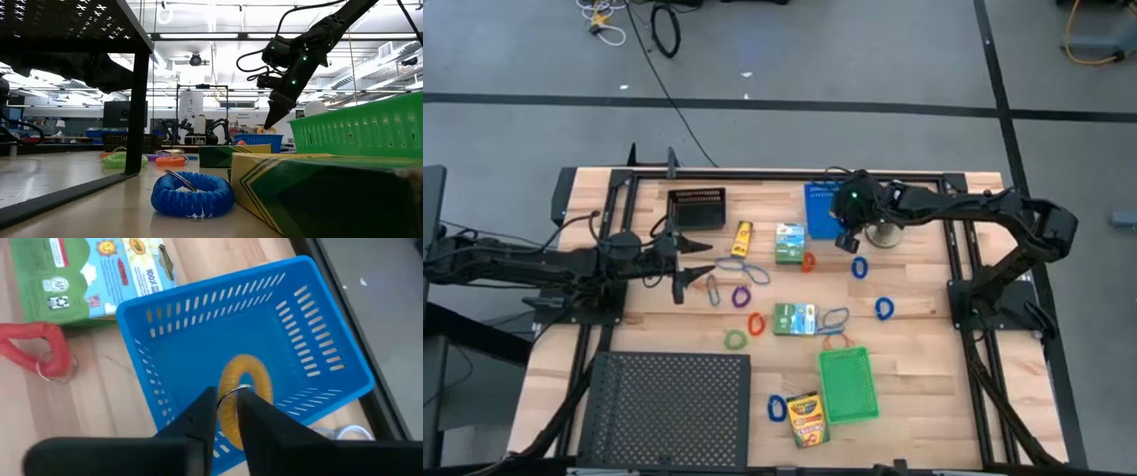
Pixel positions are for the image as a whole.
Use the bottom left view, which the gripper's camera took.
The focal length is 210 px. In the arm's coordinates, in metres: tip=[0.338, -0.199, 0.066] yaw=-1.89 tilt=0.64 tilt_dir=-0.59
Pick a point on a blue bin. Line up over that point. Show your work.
Blue bin: pixel (330, 351)
Where the gripper would land: (225, 396)
Offset right in the image: about 0.098 m
Offset up in the image: about 0.041 m
Image right, in the arm's axes = (cos(yaw), sin(yaw)) = (cos(-1.89), sin(-1.89)) = (-0.314, -0.949)
Image up, in the arm's axes = (-sin(yaw), cos(yaw)) = (0.949, -0.314)
Move = offset right * image right + offset up * image up = 0.098 * (-0.314, -0.949) + 0.041 * (0.949, -0.314) = (0.008, -0.106) m
New position = tip + move = (0.338, -0.199) + (0.008, -0.106) = (0.346, -0.305) m
Length of the move = sqrt(0.008^2 + (-0.106)^2) = 0.106 m
Lined up already (within 0.02 m)? 0.106 >= 0.02, so no
